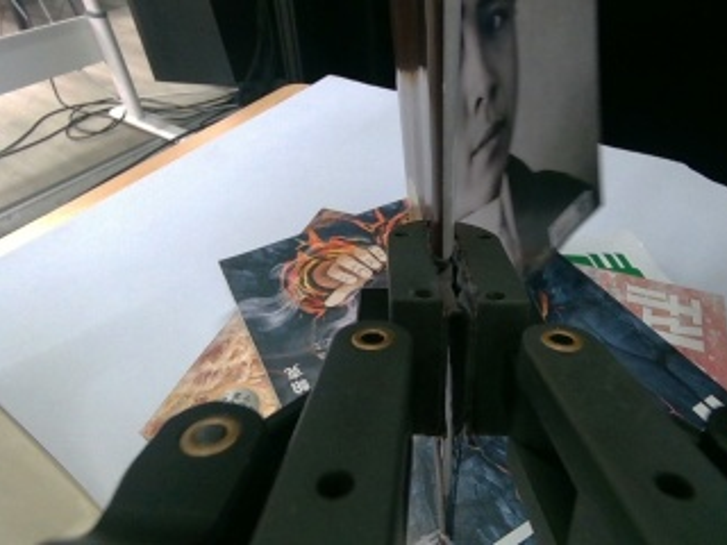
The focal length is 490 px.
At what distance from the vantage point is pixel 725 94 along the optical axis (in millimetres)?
941

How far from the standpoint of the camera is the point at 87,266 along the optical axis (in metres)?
0.36

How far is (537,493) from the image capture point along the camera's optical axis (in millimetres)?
74

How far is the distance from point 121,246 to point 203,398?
0.19m

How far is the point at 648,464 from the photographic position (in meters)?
0.05

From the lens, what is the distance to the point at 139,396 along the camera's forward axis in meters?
0.28

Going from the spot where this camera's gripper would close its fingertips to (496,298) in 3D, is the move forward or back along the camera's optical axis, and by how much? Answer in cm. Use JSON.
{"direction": "back", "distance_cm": 2.5}

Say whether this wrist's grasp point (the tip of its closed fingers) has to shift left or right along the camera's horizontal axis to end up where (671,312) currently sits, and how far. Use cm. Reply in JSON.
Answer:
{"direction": "right", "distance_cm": 15.4}

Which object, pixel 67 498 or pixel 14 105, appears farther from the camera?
pixel 14 105

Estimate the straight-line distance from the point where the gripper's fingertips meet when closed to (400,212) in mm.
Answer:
225

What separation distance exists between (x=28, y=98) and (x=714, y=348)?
8.691 ft

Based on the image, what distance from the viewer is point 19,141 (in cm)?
193.4

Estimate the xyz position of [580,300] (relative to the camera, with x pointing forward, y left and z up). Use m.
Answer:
(0.262, -0.120, -0.016)

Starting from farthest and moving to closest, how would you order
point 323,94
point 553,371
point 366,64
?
point 366,64, point 323,94, point 553,371

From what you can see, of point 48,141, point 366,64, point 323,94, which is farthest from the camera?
point 48,141

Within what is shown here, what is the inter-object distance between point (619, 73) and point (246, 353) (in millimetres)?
1099

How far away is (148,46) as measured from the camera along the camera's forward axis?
1912mm

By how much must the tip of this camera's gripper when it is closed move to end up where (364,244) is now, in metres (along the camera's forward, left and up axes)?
(0.200, 0.018, 0.020)

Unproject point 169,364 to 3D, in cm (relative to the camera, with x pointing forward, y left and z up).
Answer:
(29.2, 11.0, -5.3)

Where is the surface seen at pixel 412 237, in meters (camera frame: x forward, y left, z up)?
(0.117, -0.012, 0.008)

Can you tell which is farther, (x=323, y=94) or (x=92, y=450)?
(x=323, y=94)

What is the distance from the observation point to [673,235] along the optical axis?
0.34 meters

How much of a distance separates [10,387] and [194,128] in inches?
69.73

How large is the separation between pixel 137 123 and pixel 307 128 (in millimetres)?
1711

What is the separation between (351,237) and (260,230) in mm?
96

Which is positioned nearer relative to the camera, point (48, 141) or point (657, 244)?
point (657, 244)

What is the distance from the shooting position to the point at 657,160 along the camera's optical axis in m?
0.42
